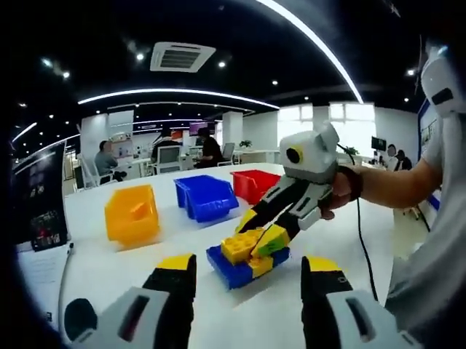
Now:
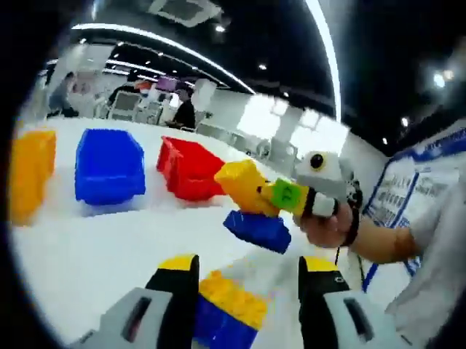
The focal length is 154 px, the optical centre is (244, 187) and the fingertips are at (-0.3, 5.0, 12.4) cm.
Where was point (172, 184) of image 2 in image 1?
[251, 197]
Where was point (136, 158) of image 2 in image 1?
[225, 188]
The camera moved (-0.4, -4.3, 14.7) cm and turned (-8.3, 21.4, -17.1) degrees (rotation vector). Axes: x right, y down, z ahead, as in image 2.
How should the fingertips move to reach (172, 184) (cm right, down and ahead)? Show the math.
Same point in image 1: (251, 197)
Lens distortion: too large to triangulate
Depth by eye ≈ 26.7 cm
Right of the camera ≈ -13.5 cm
Down from the camera ≈ -0.6 cm
From the fingertips = (right, down, depth) - fingertips = (-13.5, -0.6, 26.7) - (-0.3, 5.0, 12.4) = (-13.2, -5.6, 14.3) cm
Would the fingertips close on that exact spot? no
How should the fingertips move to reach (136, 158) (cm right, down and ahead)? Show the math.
Same point in image 1: (225, 188)
Lens distortion: too large to triangulate
Depth by eye ≈ 19.0 cm
Right of the camera ≈ -16.4 cm
Down from the camera ≈ -4.4 cm
From the fingertips = (right, down, depth) - fingertips = (-16.4, -4.4, 19.0) - (-0.3, 5.0, 12.4) = (-16.1, -9.4, 6.6) cm
Would the fingertips close on that exact spot? no
